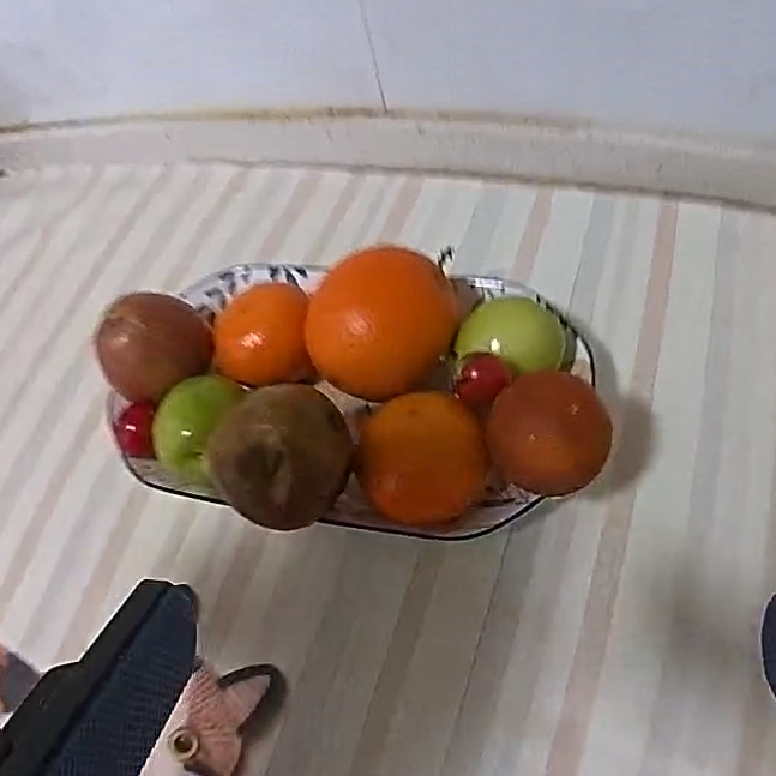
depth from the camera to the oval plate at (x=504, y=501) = 13.7 in.
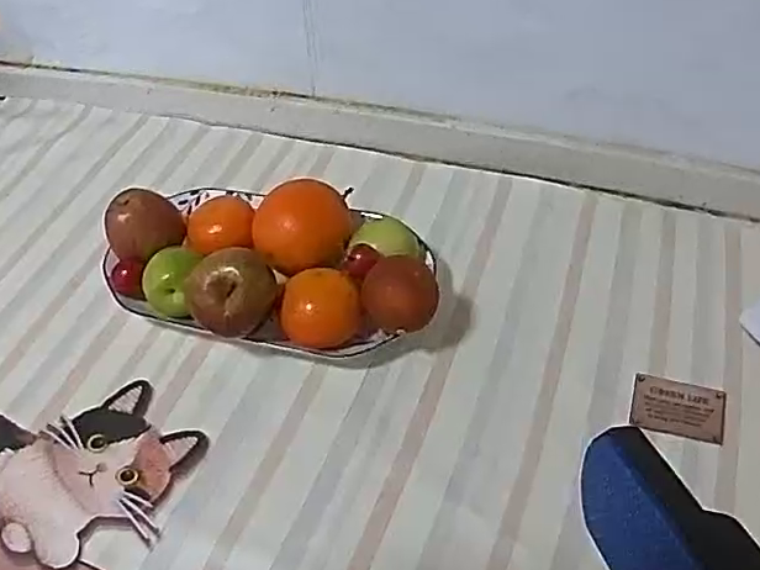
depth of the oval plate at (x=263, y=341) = 21.9 in.
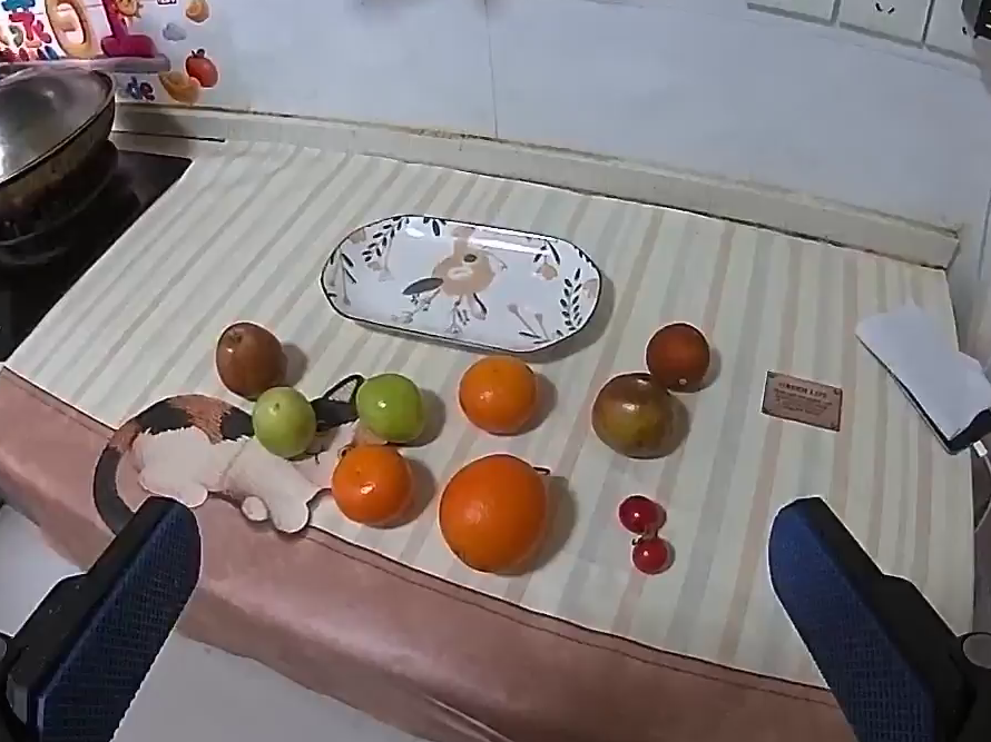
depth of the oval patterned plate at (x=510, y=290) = 26.4 in.
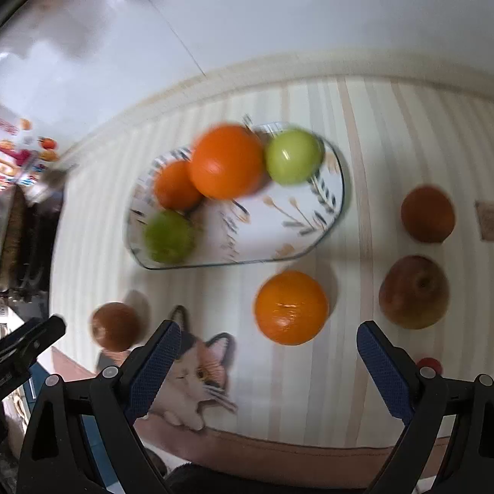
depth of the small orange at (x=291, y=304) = 7.1 in.
